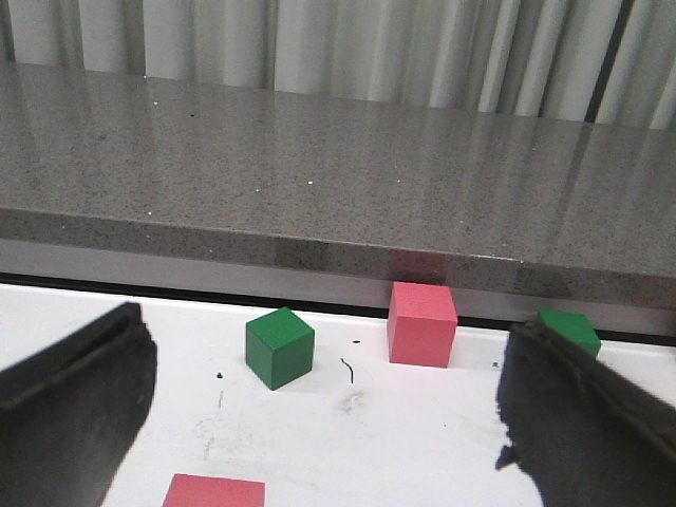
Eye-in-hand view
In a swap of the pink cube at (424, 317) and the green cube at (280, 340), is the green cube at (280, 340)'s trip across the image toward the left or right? right
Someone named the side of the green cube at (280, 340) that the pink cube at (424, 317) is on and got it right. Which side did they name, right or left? right
